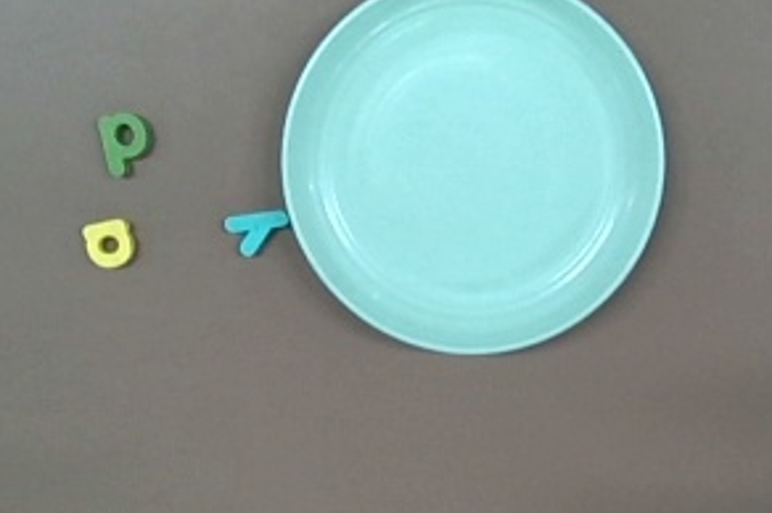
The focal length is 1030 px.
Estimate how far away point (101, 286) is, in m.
0.569
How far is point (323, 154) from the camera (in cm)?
54.4
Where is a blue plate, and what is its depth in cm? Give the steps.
Pixel: (474, 141)
Opposite edges: (284, 161), (662, 161)
Size in pixels = 662 - 284 = 378 px
True size ≈ 19.6 cm
Distance = focal length × true size / size in pixels = 1030 × 19.6 / 378 = 53.4 cm
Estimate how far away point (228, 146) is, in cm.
55.3
